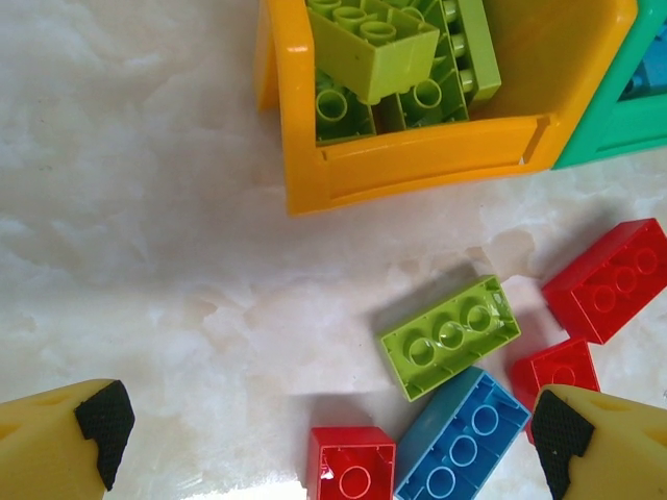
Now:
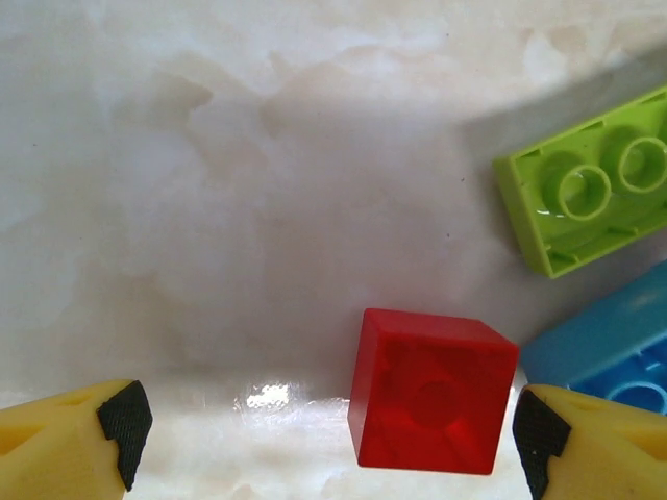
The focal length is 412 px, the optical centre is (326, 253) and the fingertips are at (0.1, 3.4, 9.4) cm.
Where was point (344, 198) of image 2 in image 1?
[294, 360]
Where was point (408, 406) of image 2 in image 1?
[339, 487]
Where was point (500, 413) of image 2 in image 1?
[386, 486]
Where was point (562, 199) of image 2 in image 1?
[411, 357]
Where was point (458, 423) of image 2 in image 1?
[367, 494]
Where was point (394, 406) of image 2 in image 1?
[332, 489]
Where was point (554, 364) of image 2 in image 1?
[405, 457]
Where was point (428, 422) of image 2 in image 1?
[351, 496]
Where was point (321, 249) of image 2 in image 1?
[281, 391]
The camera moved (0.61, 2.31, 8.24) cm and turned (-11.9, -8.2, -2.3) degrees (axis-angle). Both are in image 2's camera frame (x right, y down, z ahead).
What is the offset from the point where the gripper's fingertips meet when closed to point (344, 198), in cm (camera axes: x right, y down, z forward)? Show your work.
Same point in image 1: (294, 360)
Lens distortion: small
Corrected for the turn = (294, 360) rotated by (11.9, 8.2, 2.3) degrees = (351, 272)
Disparity in y = 272 − 198 = 74 px
Pixels from centre = 272 − 253 = 19 px
Depth = (focal length × move down − pixels from centre × move ahead) ÷ disparity = (412 × 2.31 − 19 × 8.24) ÷ 74 = (951.72 − 156.56) ÷ 74 = 795.16 ÷ 74 = 10.7 cm
Right of the camera = (x − centre x) × depth ÷ focal length = (344 − 326) × 10.7 ÷ 412 = 0.5 cm
Down from the camera = (y − centre y) × depth ÷ focal length = (198 − 253) × 10.7 ÷ 412 = -1.4 cm
Offset = (right, down, depth) − fingertips = (0.5, -1.4, 10.7) − (0.1, 3.4, 9.4) = (0.4, -4.8, 1.3) cm
Would the fingertips close on that exact spot? no
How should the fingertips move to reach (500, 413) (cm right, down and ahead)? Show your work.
Same point in image 1: (386, 486)
Lens distortion: small
Corrected for the turn = (386, 486) rotated by (11.9, 8.2, 2.3) degrees = (433, 391)
Disparity in x = 433 − 500 = -67 px
Pixels from centre = 433 − 326 = 107 px
Depth = (focal length × move right − pixels from centre × move ahead) ÷ disparity = (412 × 0.61 − 107 × 8.24) ÷ (-67) = (251.32 − 881.68) ÷ (-67) = -630.36 ÷ (-67) = 9.4 cm
Right of the camera = (x − centre x) × depth ÷ focal length = (500 − 326) × 9.4 ÷ 412 = 4.0 cm
Down from the camera = (y − centre y) × depth ÷ focal length = (413 − 253) × 9.4 ÷ 412 = 3.7 cm
Offset = (right, down, depth) − fingertips = (4.0, 3.7, 9.4) − (0.1, 3.4, 9.4) = (3.9, 0.3, 0.0) cm
Would the fingertips close on that exact spot? maybe
